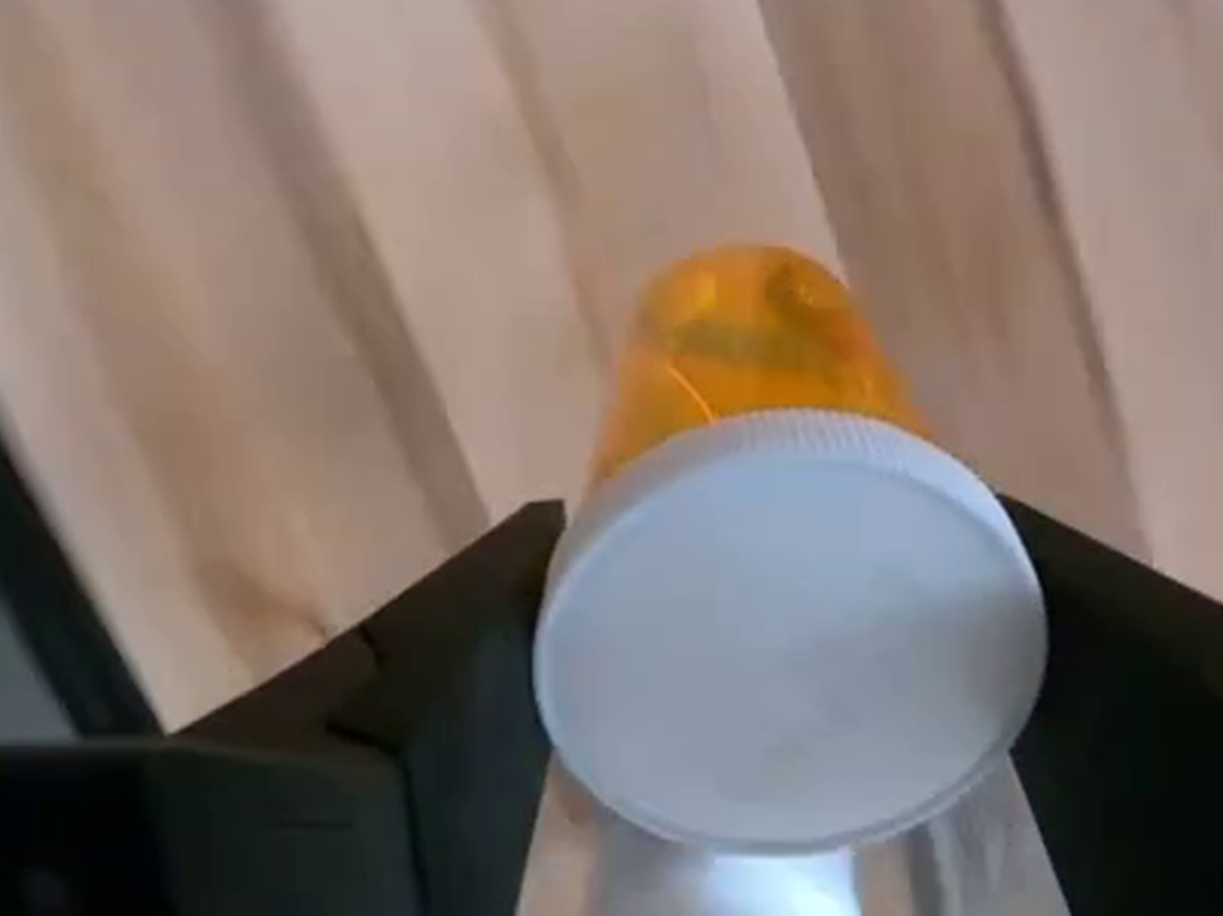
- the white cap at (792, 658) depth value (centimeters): 8.0
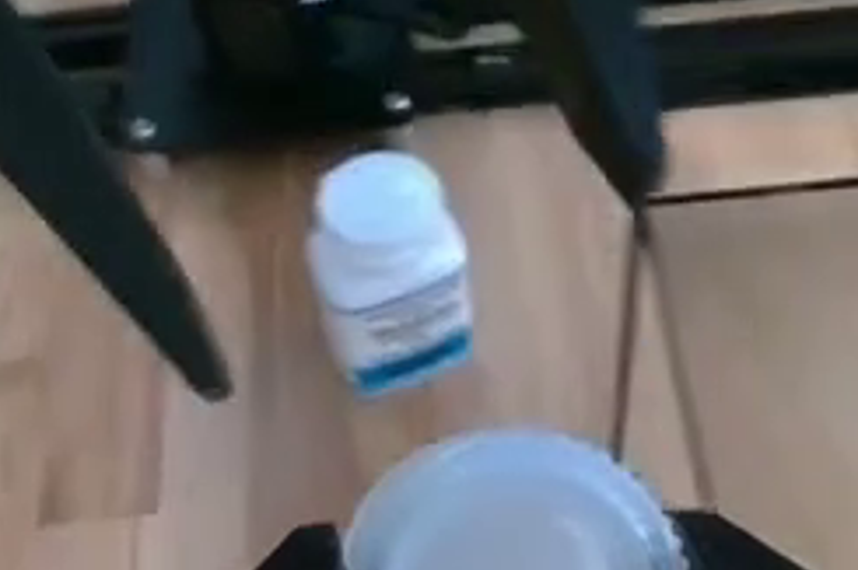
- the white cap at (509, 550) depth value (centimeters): 9.8
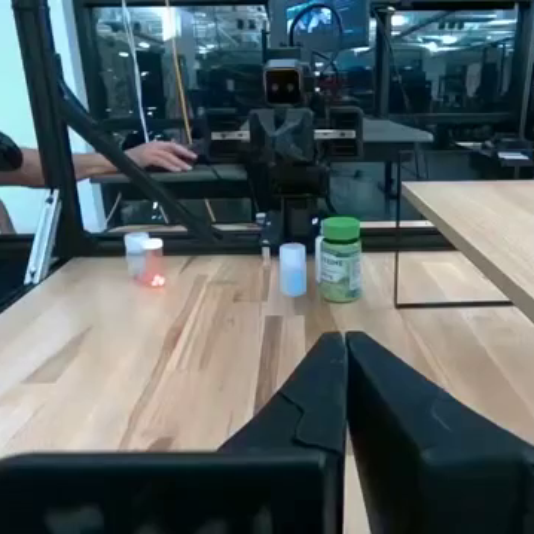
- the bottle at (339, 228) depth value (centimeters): 55.0
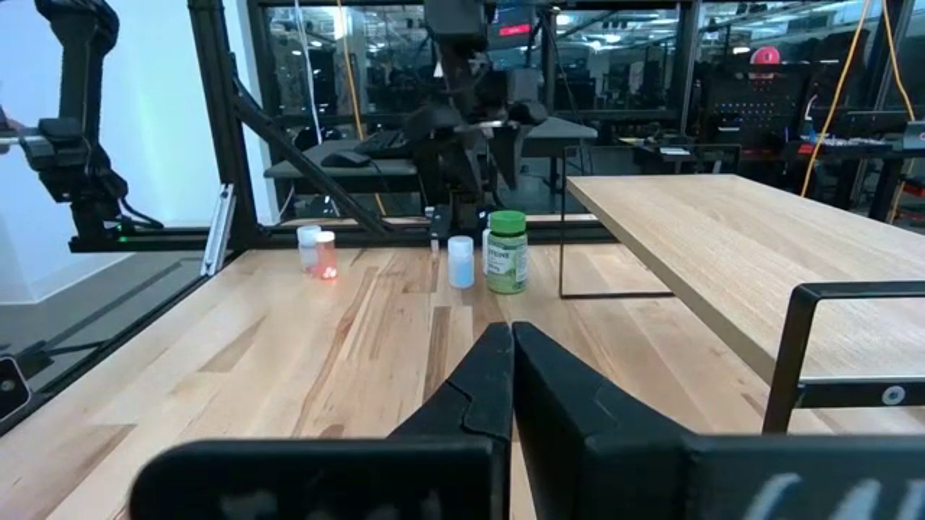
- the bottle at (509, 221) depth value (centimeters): 55.1
